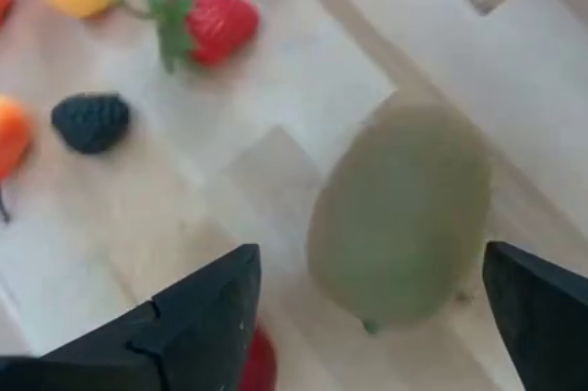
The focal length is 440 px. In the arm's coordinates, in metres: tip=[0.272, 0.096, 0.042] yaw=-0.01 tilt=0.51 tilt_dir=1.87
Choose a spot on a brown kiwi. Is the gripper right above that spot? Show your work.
Brown kiwi: at (401, 215)
Going straight down, the gripper lands at: (393, 259)
Gap right in the image ~ 0.003 m
Gap up in the image ~ 0.016 m
Image right, in the arm's axes = (cos(yaw), sin(yaw)) = (cos(-0.01), sin(-0.01)) = (1.000, -0.010)
Image up, in the arm's axes = (-sin(yaw), cos(yaw)) = (0.010, 1.000)
Move = gap right * image right + gap up * image up = 0.003 * (1.000, -0.010) + 0.016 * (0.010, 1.000) = (0.003, 0.016) m
Goal = tip + move = (0.272, 0.096) + (0.003, 0.016) = (0.275, 0.112) m
Distance to move = sqrt(0.003**2 + 0.016**2) = 0.016 m
Lined up (within 0.02 m)? 0.016 < 0.02, so yes
